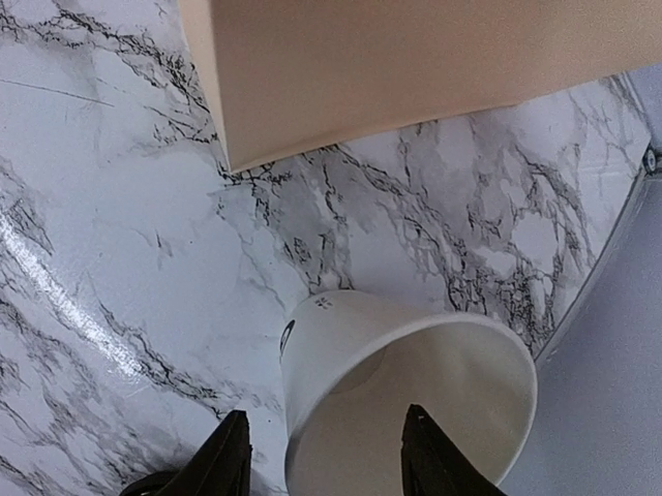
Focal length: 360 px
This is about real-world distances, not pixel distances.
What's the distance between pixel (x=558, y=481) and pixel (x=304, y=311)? Around 25.8 centimetres.
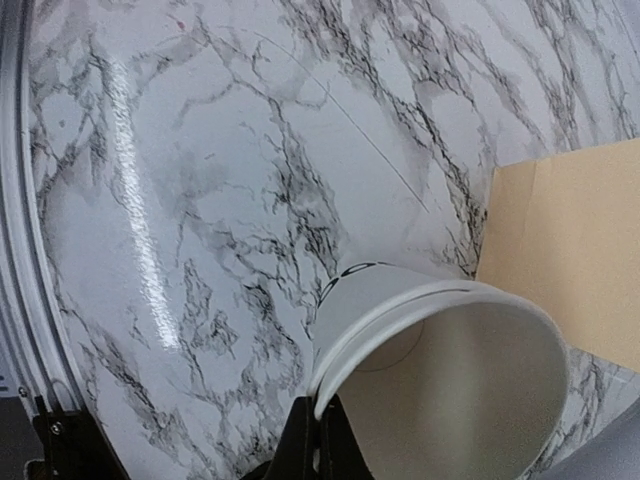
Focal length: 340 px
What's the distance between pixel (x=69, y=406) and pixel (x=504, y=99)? Around 45.8 centimetres.
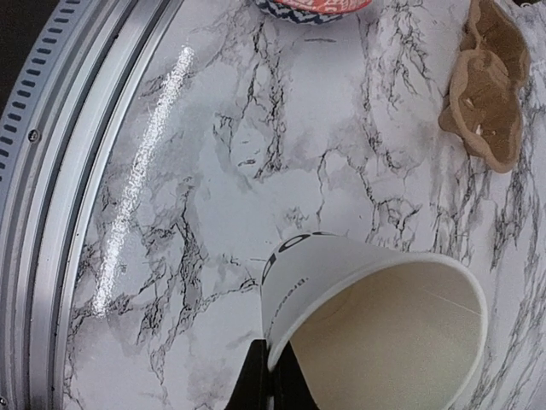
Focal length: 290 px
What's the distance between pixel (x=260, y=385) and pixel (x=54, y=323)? Around 22.1 centimetres.
